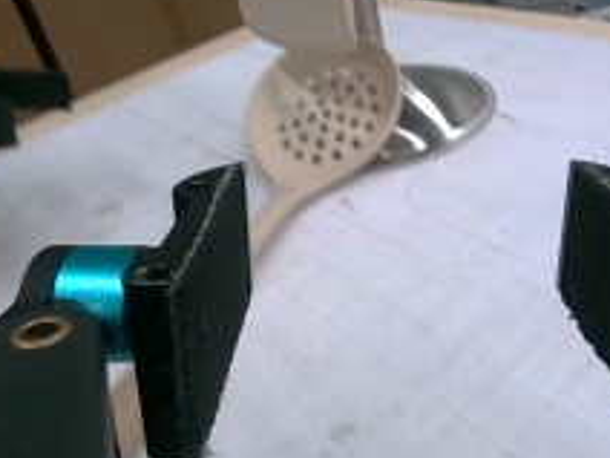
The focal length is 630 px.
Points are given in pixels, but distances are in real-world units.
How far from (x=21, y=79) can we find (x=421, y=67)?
262mm

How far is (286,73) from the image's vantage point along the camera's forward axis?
39.9cm

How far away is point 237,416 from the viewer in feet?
0.800

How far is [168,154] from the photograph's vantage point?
17.62 inches

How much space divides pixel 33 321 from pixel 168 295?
14 millimetres

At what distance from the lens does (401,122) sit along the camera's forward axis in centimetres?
38.6

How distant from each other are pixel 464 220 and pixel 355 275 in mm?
62

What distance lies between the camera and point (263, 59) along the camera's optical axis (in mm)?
561

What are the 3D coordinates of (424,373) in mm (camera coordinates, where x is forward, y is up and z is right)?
(236, -54, 45)

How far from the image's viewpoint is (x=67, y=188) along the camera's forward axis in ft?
1.445

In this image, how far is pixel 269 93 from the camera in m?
0.399

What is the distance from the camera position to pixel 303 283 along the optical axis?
0.296 meters

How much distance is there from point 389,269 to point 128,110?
13.18 inches

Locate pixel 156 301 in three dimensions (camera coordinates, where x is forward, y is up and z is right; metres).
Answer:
(0.072, -0.008, -0.016)

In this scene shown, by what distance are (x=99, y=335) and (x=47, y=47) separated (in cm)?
201.5

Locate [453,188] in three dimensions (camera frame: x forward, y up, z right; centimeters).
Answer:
(32.7, 2.2, 7.9)

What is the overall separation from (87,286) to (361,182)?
284 millimetres

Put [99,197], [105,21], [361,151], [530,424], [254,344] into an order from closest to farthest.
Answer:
[530,424] < [254,344] < [361,151] < [99,197] < [105,21]

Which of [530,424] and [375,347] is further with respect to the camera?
[375,347]

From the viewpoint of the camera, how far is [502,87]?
40.5 centimetres

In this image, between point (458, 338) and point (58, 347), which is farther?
point (458, 338)

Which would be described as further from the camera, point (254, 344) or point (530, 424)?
point (254, 344)

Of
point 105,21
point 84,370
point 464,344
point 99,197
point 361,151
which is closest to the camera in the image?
point 84,370
